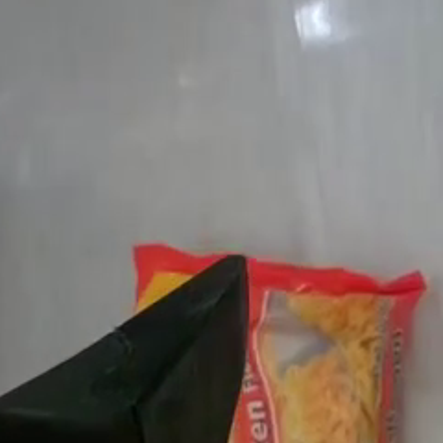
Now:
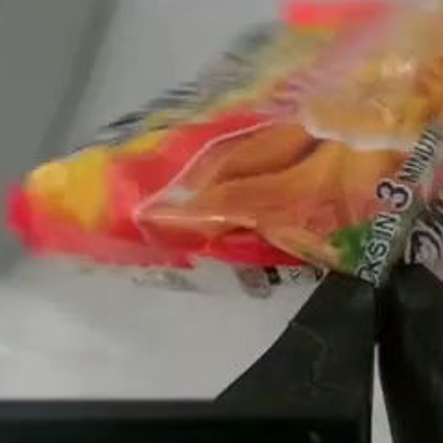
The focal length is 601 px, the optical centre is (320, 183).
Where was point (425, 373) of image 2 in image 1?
on the gripper
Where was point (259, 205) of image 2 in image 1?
out of view
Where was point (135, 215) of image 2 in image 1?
out of view
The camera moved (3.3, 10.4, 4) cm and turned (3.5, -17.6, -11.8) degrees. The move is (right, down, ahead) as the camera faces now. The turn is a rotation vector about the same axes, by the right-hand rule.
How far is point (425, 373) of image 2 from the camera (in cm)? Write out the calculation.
Match in image 1: it moves with the camera, so can't triangulate
Depth ≈ 7.1 cm
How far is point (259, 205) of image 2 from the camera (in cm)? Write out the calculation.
Match in image 1: out of view, so can't triangulate
Depth ≈ 10.9 cm
